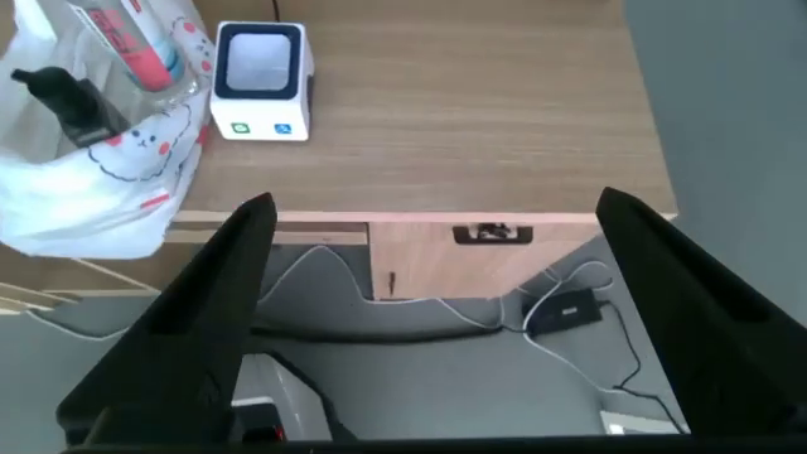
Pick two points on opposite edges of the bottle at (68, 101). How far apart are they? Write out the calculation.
True size ≈ 3.8 cm
Opposite edges: (56, 113), (90, 81)
Size in pixels = sqrt((90 - 56)^2 + (113 - 81)^2) = 47 px
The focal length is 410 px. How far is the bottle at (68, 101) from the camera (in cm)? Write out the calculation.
Depth = focal length * true size / size in pixels = 410 * 3.8 / 47 = 33.1 cm
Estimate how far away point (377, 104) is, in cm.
48.8
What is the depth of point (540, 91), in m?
0.52
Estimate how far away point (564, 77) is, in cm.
52.7
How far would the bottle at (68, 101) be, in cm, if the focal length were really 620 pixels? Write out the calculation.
Depth = focal length * true size / size in pixels = 620 * 3.8 / 47 = 50.1 cm
